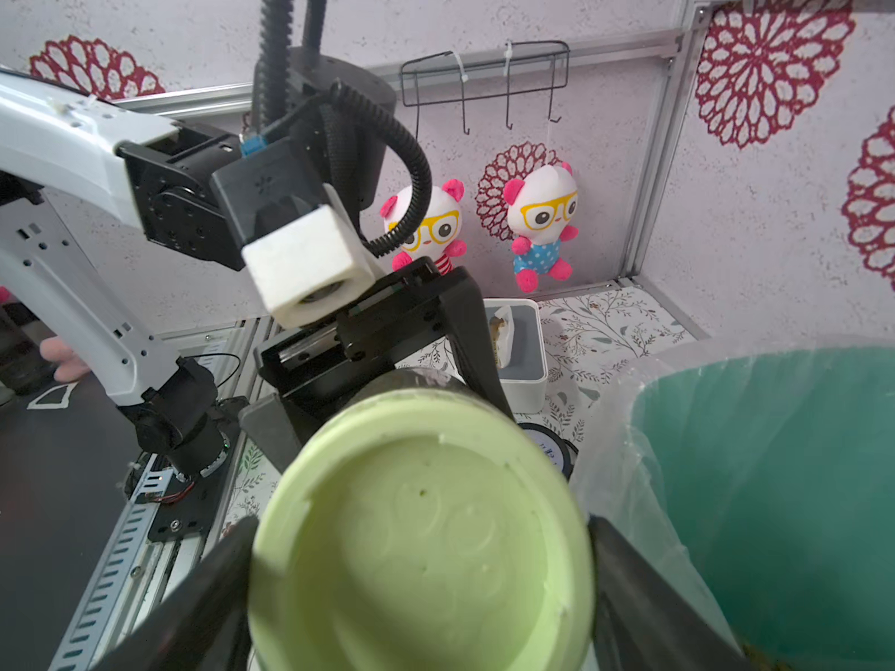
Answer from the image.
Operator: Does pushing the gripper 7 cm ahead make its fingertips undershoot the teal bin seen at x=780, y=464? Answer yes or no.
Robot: yes
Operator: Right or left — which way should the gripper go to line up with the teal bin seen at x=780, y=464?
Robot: right
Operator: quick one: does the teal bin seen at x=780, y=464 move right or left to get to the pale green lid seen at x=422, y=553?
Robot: left
